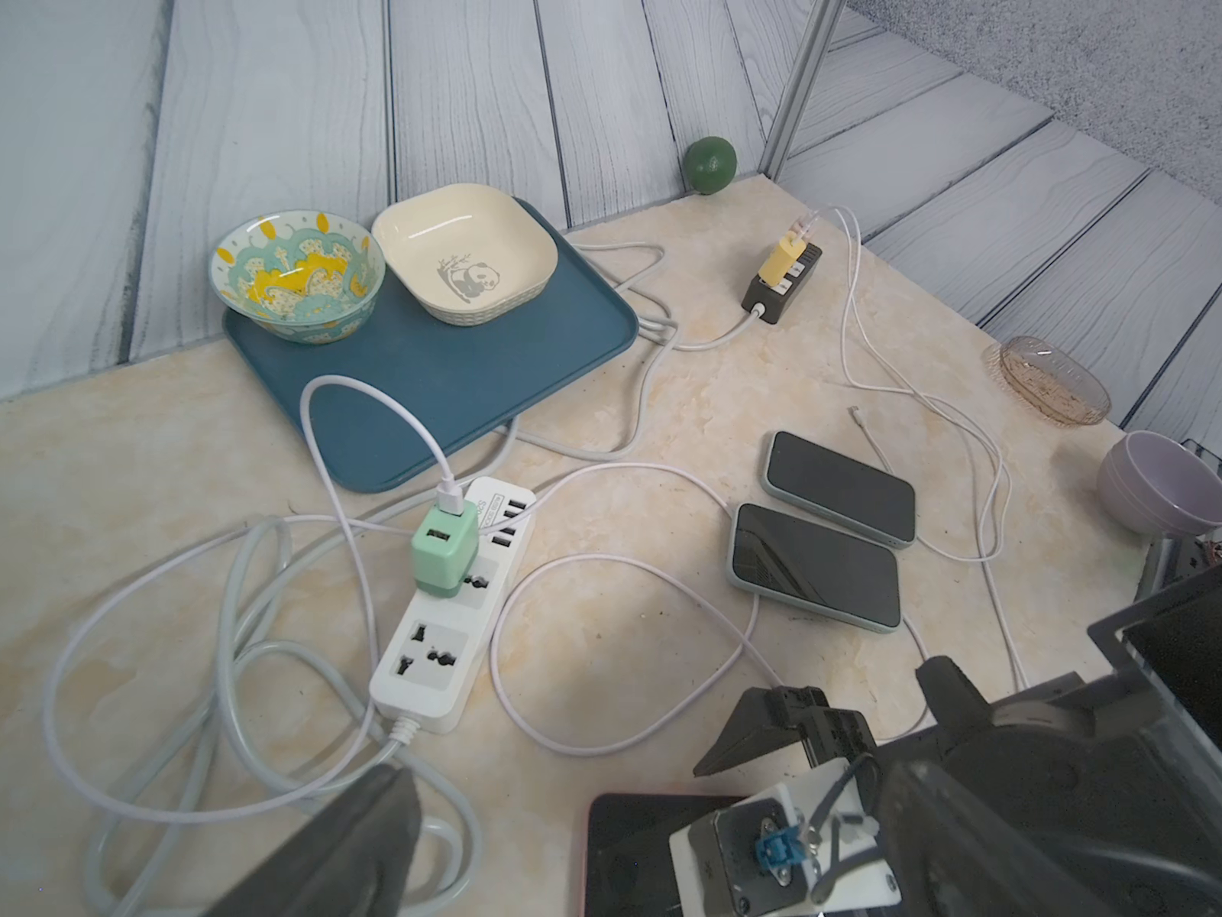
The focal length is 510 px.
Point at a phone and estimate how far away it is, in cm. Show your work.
Location: (799, 562)
Endpoints: (730, 540), (899, 595)
Apparent size = sqrt((899 - 730)^2 + (595 - 540)^2) = 178 px
Physical size: about 14.4 cm
Depth = focal length * physical size / apparent size = 510 * 14.4 / 178 = 41.3 cm
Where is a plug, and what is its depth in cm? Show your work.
Location: (443, 545)
Endpoints: (443, 597), (446, 510)
Apparent size = sqrt((446 - 443)^2 + (597 - 510)^2) = 87 px
Physical size: about 5.1 cm
Depth = focal length * physical size / apparent size = 510 * 5.1 / 87 = 29.9 cm
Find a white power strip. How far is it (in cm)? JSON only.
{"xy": [432, 657], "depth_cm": 29.7}
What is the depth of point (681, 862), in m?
0.203
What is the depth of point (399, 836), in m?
0.086
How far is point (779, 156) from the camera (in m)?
0.807
